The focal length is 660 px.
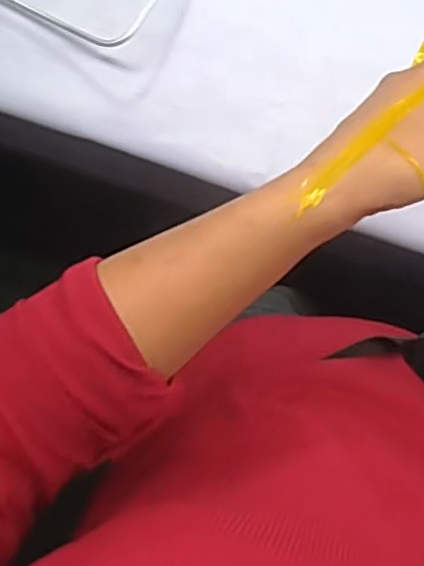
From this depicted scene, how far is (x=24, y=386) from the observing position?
0.301 meters

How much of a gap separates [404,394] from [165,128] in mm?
320

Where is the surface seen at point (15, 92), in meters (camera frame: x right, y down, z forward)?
(-0.172, -0.169, 0.594)

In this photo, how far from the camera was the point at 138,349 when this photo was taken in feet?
0.990

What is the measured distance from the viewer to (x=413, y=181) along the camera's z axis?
28.5cm

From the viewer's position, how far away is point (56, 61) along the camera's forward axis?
1.930 feet

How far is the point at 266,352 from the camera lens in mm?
429

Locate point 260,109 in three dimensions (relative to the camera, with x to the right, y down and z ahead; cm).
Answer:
(4.3, -15.7, 58.4)

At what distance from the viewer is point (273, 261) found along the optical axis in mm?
301

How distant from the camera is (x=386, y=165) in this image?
0.906ft

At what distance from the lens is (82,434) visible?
1.021 feet

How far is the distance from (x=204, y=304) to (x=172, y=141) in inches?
12.15

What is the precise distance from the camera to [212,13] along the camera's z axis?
0.570 meters

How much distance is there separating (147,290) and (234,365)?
0.431 feet

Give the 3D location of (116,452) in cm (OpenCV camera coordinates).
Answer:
(-4.2, 7.5, 34.4)
